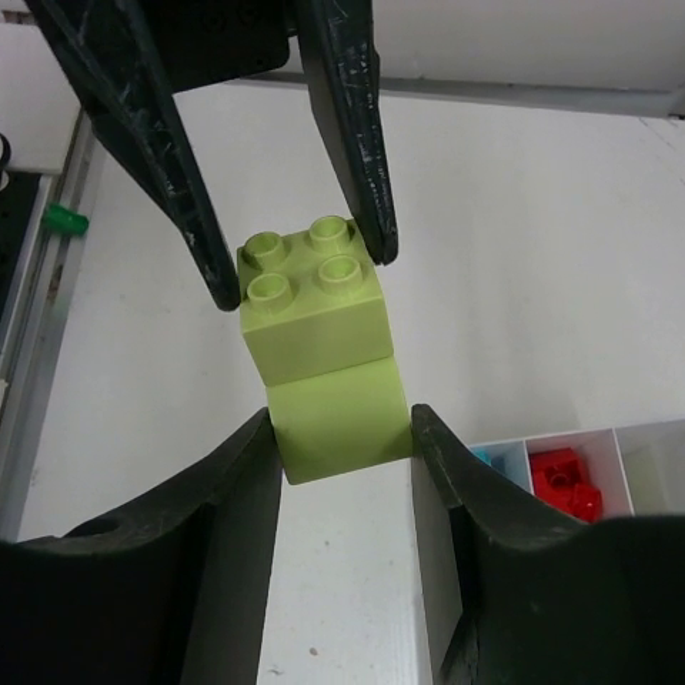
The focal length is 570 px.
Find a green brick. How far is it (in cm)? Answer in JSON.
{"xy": [313, 314], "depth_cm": 12.1}
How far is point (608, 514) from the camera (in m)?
0.347
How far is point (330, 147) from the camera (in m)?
0.143
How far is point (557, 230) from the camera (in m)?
0.553
